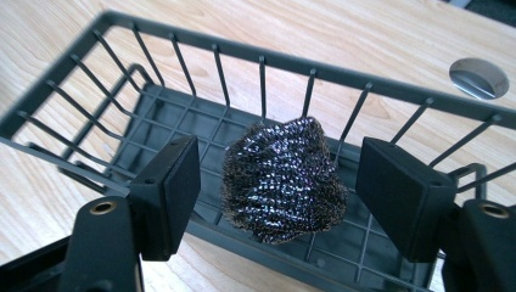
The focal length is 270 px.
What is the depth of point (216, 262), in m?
0.184
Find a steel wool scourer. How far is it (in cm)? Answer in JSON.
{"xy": [282, 179], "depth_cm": 10.4}
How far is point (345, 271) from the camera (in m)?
0.159
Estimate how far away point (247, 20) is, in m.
0.293
